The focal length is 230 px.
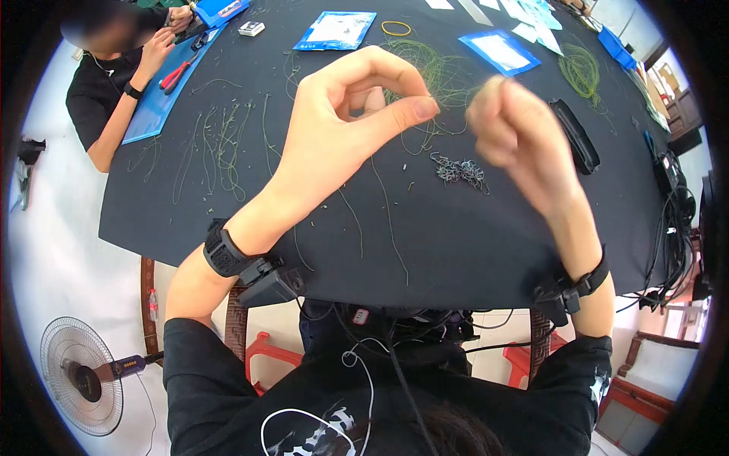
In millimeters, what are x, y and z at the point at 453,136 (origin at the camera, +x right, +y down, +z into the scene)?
(100, -103, 232)

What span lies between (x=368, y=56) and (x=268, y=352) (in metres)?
1.077

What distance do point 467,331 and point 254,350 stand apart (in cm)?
86.9

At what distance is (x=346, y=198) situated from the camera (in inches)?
9.12

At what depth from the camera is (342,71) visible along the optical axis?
0.350ft

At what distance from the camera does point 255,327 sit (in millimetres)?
997

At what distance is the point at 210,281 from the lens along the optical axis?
0.174 metres

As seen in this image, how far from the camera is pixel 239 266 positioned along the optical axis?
0.539 feet

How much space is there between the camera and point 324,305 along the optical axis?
17.07 inches

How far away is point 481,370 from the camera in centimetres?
87.7

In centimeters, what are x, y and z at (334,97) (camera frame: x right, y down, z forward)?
(-1.7, -7.7, 12.0)

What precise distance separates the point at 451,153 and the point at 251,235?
20.9 centimetres

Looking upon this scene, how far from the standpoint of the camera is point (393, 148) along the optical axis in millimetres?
234

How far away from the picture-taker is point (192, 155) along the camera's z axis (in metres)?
0.258

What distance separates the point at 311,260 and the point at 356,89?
161 millimetres

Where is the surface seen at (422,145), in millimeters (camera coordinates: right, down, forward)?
(62, -90, 233)
